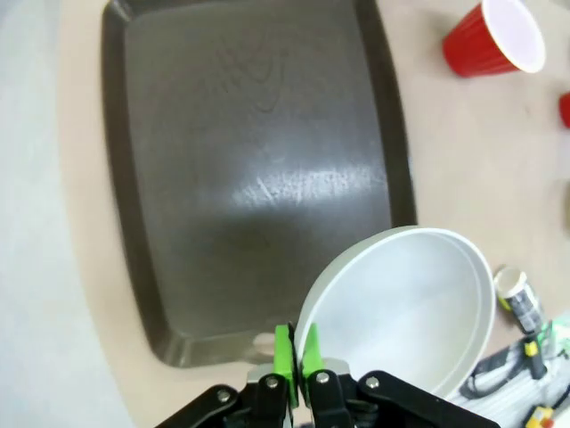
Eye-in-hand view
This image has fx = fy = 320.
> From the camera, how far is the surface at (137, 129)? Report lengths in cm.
28.1 cm
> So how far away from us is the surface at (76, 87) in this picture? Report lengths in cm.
26.4 cm
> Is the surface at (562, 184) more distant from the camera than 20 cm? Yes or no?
Yes
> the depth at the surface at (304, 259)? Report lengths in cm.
32.2 cm
